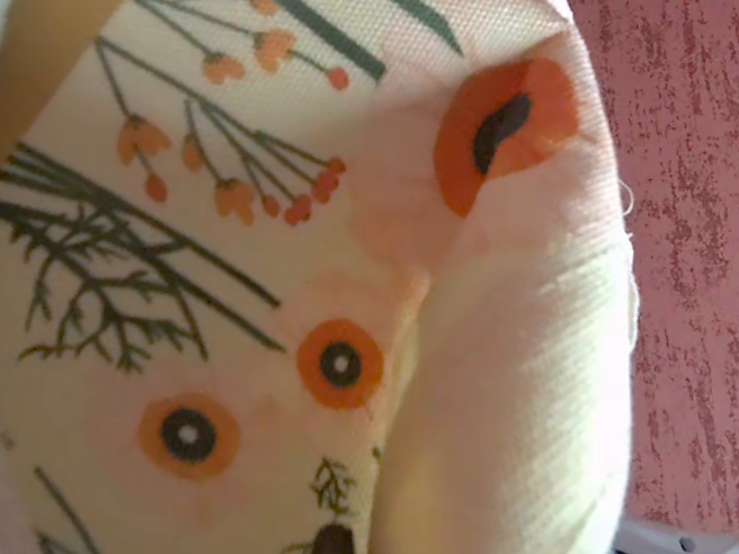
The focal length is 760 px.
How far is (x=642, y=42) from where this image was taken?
772 millimetres

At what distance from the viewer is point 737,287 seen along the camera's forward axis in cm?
76.5

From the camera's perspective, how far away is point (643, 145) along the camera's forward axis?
0.784 m

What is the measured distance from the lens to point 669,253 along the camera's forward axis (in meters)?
0.786

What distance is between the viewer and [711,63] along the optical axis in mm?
749
